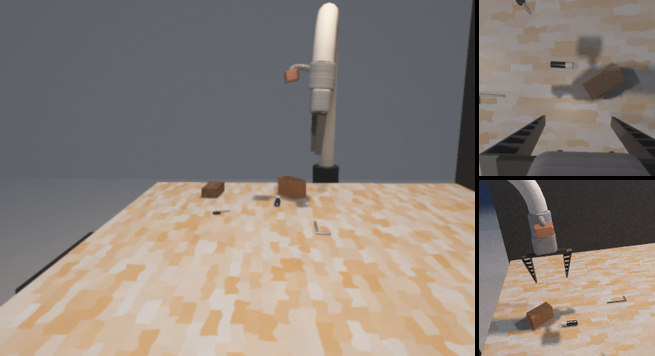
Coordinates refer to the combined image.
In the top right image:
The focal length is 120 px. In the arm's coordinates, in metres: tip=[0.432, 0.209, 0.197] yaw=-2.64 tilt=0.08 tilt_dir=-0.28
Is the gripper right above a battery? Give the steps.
Battery: at (561, 64)
Going straight down, the gripper lands at: (578, 104)
Gap right in the picture ≈ -0.040 m
Gap up in the picture ≈ 0.091 m
Picture right, in the arm's axes = (cos(yaw), sin(yaw)) = (cos(-2.64), sin(-2.64)) = (-0.877, -0.481)
Picture up, in the arm's axes = (-sin(yaw), cos(yaw)) = (0.481, -0.877)
Move = gap right × picture right + gap up × picture up = -0.040 × (-0.877, -0.481) + 0.091 × (0.481, -0.877) = (0.079, -0.061) m
Target = tip + move = (0.432, 0.209) + (0.079, -0.061) = (0.511, 0.148) m
Distance to move = √(0.079² + (-0.061)²) = 0.100 m
Lined up (within 0.02 m)? 0.100 ≥ 0.02, so no
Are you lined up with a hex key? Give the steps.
Hex key: at (486, 95)
Going straight down, the gripper lands at: (578, 104)
Gap right in the picture ≈ -0.231 m
Gap up in the picture ≈ 0.016 m
Picture right, in the arm's axes = (cos(yaw), sin(yaw)) = (cos(-2.64), sin(-2.64)) = (-0.877, -0.481)
Picture up, in the arm's axes = (-sin(yaw), cos(yaw)) = (0.481, -0.877)
Move = gap right × picture right + gap up × picture up = -0.231 × (-0.877, -0.481) + 0.016 × (0.481, -0.877) = (0.210, 0.097) m
Target = tip + move = (0.432, 0.209) + (0.210, 0.097) = (0.642, 0.306) m
Distance to move = √(0.210² + 0.097²) = 0.231 m
Lined up (within 0.02 m)? 0.231 ≥ 0.02, so no
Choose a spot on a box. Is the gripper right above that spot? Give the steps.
Box: at (604, 81)
Going straight down, the gripper lands at: (578, 104)
Gap right in the picture ≈ 0.050 m
Gap up in the picture ≈ 0.056 m
Picture right, in the arm's axes = (cos(yaw), sin(yaw)) = (cos(-2.64), sin(-2.64)) = (-0.877, -0.481)
Picture up, in the arm's axes = (-sin(yaw), cos(yaw)) = (0.481, -0.877)
Move = gap right × picture right + gap up × picture up = 0.050 × (-0.877, -0.481) + 0.056 × (0.481, -0.877) = (-0.017, -0.073) m
Target = tip + move = (0.432, 0.209) + (-0.017, -0.073) = (0.415, 0.136) m
Distance to move = √((-0.017)² + (-0.073)²) = 0.075 m
Lined up (within 0.02 m)? 0.075 ≥ 0.02, so no
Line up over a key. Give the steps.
Key: at (522, 2)
Going straight down, the gripper lands at: (578, 104)
Gap right in the picture ≈ -0.128 m
Gap up in the picture ≈ 0.222 m
Picture right, in the arm's axes = (cos(yaw), sin(yaw)) = (cos(-2.64), sin(-2.64)) = (-0.877, -0.481)
Picture up, in the arm's axes = (-sin(yaw), cos(yaw)) = (0.481, -0.877)
Move = gap right × picture right + gap up × picture up = -0.128 × (-0.877, -0.481) + 0.222 × (0.481, -0.877) = (0.219, -0.133) m
Target = tip + move = (0.432, 0.209) + (0.219, -0.133) = (0.651, 0.076) m
Distance to move = √(0.219² + (-0.133)²) = 0.256 m
Lined up before the move (within 0.02 m)? 0.256 ≥ 0.02, so no
